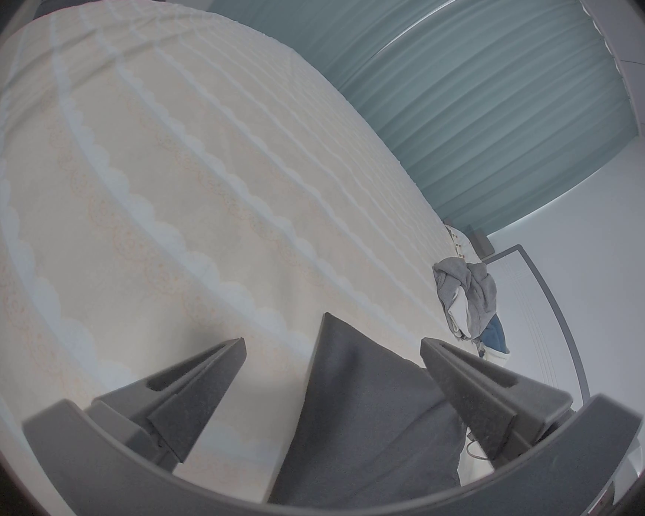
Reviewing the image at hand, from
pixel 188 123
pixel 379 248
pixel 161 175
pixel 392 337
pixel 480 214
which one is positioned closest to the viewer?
pixel 161 175

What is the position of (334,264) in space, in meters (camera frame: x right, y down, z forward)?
(0.012, 0.007, 0.198)

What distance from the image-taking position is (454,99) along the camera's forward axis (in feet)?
2.82

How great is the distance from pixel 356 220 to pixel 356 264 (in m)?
0.08

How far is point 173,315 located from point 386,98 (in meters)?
1.54

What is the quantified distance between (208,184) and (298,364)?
152 mm

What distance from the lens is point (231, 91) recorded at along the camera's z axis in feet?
0.65

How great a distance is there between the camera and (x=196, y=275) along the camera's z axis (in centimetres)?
10.6

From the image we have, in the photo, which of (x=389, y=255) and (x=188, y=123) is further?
(x=389, y=255)

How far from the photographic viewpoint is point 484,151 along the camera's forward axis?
3.253 ft

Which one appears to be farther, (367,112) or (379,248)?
(367,112)

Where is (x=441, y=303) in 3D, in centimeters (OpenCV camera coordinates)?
(27.7, 10.9, 40.1)

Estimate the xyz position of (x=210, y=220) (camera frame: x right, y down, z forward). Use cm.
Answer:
(-8.0, -2.6, 12.6)

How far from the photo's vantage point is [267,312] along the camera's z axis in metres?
0.13

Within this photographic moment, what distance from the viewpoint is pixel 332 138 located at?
0.36 metres

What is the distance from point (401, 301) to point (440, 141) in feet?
4.59

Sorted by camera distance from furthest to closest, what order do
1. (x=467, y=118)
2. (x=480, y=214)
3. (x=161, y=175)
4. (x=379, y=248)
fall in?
(x=480, y=214) → (x=467, y=118) → (x=379, y=248) → (x=161, y=175)

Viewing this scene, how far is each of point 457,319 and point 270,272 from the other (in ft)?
1.42

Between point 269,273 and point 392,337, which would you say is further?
point 392,337

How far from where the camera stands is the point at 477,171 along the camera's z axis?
109.9 cm

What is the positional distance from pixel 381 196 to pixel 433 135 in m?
1.17

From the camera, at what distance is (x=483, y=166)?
1.06 meters

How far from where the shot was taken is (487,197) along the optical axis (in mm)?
1189
